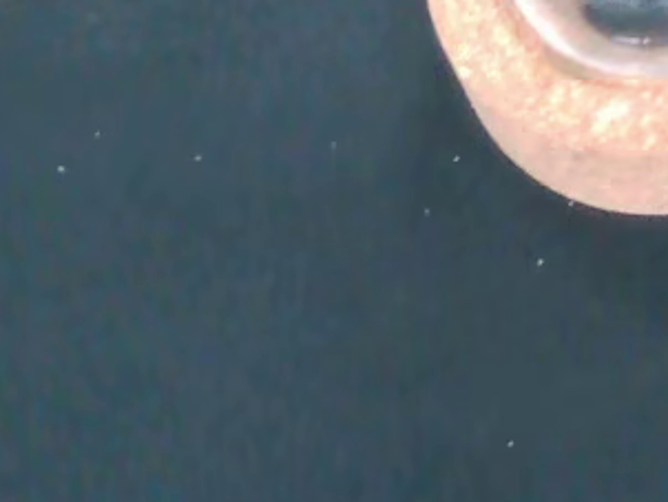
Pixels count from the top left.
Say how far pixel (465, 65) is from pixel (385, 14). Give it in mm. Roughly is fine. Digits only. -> 45
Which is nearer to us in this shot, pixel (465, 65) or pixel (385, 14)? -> pixel (465, 65)
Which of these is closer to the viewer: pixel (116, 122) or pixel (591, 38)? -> pixel (591, 38)
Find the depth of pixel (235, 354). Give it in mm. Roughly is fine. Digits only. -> 251
